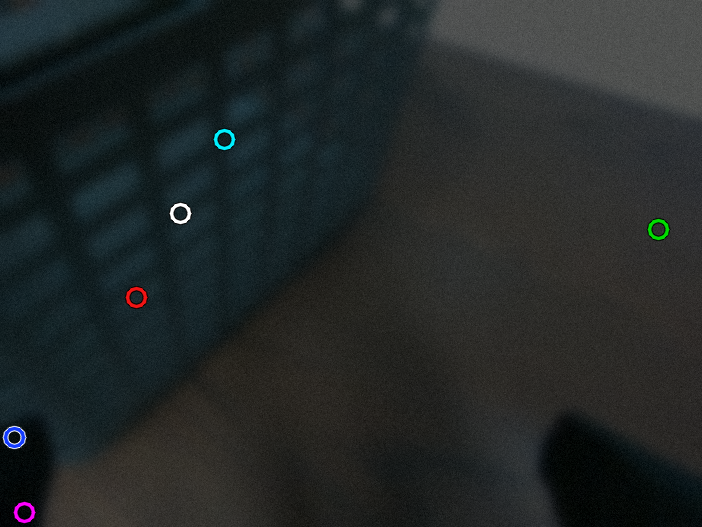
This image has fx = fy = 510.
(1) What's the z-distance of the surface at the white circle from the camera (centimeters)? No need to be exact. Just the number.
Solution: 21
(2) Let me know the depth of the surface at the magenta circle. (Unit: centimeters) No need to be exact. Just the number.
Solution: 8
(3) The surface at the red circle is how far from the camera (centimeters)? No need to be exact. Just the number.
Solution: 28
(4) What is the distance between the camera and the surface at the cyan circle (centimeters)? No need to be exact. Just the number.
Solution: 21
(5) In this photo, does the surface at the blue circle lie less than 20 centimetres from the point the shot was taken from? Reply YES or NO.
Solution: YES
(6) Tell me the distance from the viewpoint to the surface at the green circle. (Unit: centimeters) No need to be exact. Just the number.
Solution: 50
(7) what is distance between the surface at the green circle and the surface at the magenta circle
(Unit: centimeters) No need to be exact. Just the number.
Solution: 54
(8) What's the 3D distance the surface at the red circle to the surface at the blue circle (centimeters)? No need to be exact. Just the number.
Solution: 21
